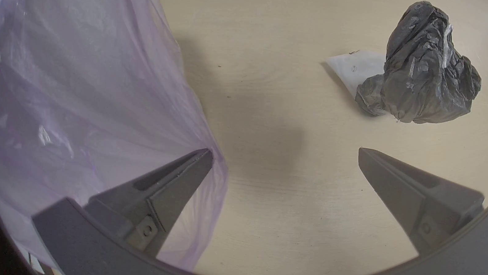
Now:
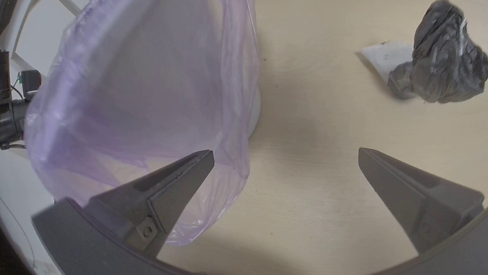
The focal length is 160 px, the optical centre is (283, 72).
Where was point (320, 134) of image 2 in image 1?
[275, 155]
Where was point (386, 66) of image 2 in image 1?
[353, 78]
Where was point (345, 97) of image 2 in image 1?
[306, 113]
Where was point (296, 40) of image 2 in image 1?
[256, 46]
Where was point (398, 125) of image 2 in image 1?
[366, 144]
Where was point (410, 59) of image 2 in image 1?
[381, 72]
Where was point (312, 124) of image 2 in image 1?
[266, 143]
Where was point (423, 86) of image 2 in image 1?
[396, 103]
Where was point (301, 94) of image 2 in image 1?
[256, 107]
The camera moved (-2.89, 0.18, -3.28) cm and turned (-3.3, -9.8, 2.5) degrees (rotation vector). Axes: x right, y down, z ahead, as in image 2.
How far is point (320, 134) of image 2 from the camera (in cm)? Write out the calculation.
Same point in image 1: (275, 155)
Lens distortion: too large to triangulate
Depth by eye: about 23.4 cm
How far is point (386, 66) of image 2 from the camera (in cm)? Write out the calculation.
Same point in image 1: (353, 78)
Lens distortion: too large to triangulate
Depth by eye: about 22.2 cm
